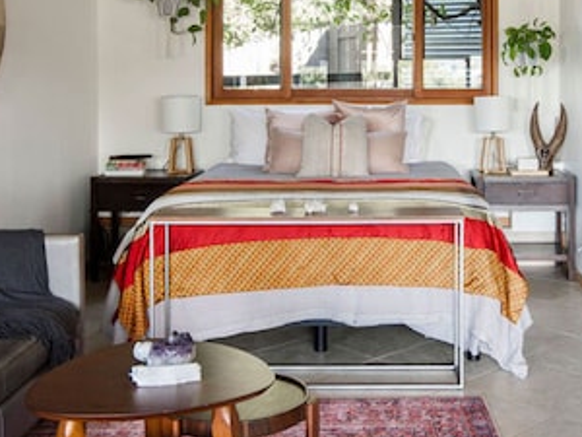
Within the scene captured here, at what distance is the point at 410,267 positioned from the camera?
3.71m

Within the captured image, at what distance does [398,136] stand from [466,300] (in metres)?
1.92

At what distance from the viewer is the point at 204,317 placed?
380 centimetres

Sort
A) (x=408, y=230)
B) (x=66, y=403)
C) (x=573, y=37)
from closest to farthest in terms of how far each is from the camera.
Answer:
(x=66, y=403)
(x=408, y=230)
(x=573, y=37)

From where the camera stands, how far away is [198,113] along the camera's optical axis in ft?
19.9

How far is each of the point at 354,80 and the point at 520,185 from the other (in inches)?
60.6

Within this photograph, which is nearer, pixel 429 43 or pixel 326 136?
pixel 326 136

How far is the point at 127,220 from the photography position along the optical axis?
6.42 m

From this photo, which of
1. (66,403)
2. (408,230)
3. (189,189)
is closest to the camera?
(66,403)

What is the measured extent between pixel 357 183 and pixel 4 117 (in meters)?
1.97

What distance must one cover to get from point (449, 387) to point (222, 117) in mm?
3381

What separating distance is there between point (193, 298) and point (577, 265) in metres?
2.81

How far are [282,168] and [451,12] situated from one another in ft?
6.23

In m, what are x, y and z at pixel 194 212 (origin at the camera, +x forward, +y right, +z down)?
(3.81, -0.41, -0.03)

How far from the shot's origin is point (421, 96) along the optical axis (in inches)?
243

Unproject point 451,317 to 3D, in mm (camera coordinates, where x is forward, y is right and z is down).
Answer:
(3718, 705, 434)

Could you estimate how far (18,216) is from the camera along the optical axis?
16.5ft

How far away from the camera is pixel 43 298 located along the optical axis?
3253mm

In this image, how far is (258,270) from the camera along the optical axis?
380cm

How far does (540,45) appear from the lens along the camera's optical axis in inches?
221

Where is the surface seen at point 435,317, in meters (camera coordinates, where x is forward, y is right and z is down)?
(3.73, 0.64, 0.43)
